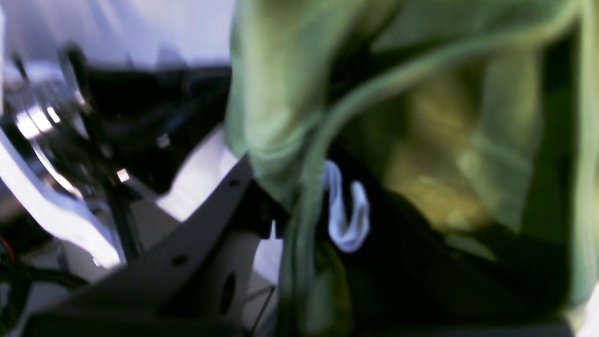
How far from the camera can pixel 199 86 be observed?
0.506ft

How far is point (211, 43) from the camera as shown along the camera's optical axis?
0.173 metres

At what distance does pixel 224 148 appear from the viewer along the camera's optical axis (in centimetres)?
20.5

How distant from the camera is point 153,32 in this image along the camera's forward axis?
0.192 metres

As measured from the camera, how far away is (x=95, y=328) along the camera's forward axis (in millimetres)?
37

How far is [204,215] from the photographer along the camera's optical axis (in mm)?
72

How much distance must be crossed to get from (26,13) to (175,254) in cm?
36.6

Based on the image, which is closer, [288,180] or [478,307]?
[478,307]

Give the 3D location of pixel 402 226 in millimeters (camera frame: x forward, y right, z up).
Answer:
(70, 26, -15)

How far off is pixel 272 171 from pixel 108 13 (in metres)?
0.217

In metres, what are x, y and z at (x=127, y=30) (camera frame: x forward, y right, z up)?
(0.205, -0.131, 0.105)

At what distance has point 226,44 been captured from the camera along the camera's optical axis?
0.167 metres

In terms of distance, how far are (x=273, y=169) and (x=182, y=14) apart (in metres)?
0.146

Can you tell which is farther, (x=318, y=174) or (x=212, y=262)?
(x=318, y=174)

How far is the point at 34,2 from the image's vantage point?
25.1 cm

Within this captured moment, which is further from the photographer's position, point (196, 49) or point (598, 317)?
point (196, 49)

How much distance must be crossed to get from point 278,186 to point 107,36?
226 mm

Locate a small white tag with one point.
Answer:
(341, 216)
